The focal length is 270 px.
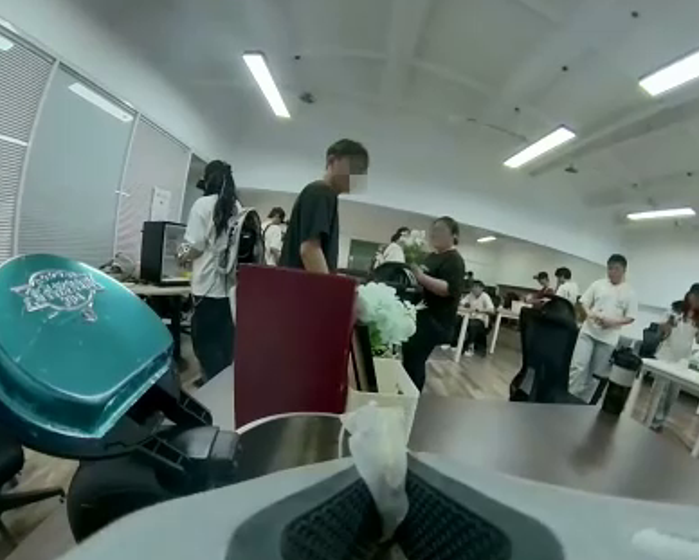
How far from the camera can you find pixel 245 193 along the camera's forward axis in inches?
189.47

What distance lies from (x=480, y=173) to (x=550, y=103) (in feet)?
5.774

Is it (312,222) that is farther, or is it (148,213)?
(148,213)

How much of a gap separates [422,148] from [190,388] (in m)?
4.666

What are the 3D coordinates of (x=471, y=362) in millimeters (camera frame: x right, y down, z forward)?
(1726, 1164, 3500)

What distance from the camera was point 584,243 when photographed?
4.345 meters

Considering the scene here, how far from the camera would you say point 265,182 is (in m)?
4.550

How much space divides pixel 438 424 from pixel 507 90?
4.079m

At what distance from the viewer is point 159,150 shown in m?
2.840

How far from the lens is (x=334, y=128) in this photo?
4.421 metres

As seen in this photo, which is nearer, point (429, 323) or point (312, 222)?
point (312, 222)

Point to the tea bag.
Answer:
[373, 447]

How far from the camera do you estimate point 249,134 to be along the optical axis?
14.652ft

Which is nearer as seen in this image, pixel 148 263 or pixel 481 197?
pixel 148 263

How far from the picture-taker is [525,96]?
2817 mm

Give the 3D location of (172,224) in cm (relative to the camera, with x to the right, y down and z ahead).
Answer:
(-135.9, -45.3, 196.2)

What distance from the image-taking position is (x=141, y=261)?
1.979 metres

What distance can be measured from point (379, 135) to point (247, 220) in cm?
356.8
